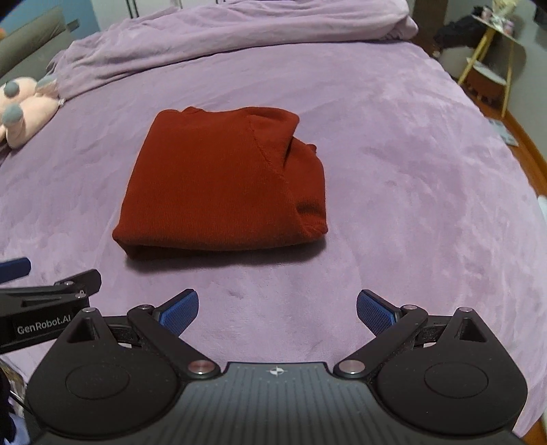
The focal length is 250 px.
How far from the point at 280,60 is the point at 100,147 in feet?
1.544

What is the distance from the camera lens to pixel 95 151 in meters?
0.404

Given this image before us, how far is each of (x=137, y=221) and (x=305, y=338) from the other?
0.675 feet

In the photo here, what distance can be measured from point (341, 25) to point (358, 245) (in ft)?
2.334

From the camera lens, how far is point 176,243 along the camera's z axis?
0.242m

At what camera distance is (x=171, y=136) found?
306 mm

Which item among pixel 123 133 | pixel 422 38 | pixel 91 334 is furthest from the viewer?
pixel 422 38

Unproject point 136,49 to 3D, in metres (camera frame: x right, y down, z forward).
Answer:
(-0.474, -0.616, 0.586)

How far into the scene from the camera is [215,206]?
25.1 cm

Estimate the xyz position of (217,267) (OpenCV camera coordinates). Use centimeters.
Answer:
(-6.3, 3.6, 25.9)

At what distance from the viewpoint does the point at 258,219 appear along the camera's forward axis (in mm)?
244

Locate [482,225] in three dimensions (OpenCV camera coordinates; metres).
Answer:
(0.267, -0.010, 0.253)

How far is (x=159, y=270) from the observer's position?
0.261m

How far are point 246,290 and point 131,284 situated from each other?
0.137m

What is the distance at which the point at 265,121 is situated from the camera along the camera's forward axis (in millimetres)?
328

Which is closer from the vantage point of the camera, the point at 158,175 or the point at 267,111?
the point at 158,175

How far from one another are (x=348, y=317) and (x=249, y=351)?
0.098m

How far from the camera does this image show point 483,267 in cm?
22.2

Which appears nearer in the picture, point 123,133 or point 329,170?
point 329,170

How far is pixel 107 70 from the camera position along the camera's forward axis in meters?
0.609

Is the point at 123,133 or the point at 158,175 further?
the point at 123,133

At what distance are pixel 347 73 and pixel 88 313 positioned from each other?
605 millimetres

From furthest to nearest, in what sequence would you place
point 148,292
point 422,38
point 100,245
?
point 422,38
point 100,245
point 148,292
